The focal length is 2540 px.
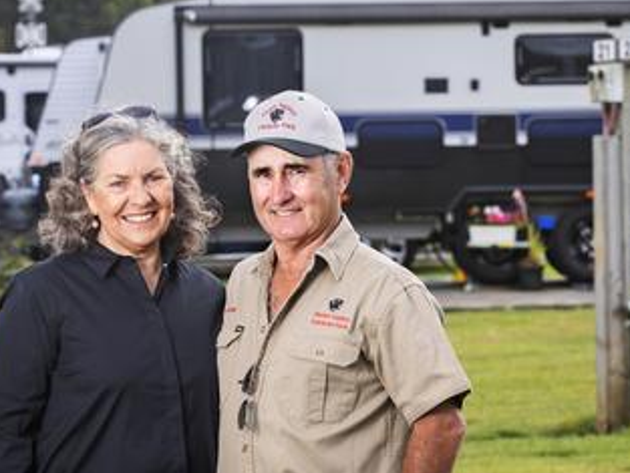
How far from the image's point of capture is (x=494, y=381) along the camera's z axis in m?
16.0

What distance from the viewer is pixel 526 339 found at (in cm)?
1869

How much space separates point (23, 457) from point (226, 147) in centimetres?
1812

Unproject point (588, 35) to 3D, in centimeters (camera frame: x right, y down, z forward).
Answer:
(253, -186, 2344)

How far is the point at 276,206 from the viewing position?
5.13 metres

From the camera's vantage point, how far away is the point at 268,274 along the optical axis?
5.26m

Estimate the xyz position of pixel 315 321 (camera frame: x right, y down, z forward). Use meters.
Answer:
(0.00, 0.17, 5.06)

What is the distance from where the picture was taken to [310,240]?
5152 millimetres

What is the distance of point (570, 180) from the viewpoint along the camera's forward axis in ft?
77.4

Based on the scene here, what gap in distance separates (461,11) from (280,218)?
729 inches

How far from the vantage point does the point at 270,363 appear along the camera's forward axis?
5.07 meters

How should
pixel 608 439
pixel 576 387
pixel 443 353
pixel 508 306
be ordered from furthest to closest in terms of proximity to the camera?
pixel 508 306, pixel 576 387, pixel 608 439, pixel 443 353

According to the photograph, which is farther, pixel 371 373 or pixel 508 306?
pixel 508 306

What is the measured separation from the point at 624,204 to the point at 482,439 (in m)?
1.45

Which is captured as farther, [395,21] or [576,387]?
[395,21]

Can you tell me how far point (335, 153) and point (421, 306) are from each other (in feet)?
1.23

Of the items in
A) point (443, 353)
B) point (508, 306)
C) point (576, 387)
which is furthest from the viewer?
point (508, 306)

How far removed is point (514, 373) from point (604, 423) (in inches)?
124

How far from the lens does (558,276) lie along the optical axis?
26.4 metres

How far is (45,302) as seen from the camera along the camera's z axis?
514 cm

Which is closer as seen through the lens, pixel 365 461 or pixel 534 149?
pixel 365 461

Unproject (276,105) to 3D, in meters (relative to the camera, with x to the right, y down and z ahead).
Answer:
(-0.08, -0.27, 5.17)

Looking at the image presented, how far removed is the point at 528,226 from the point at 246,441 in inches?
745
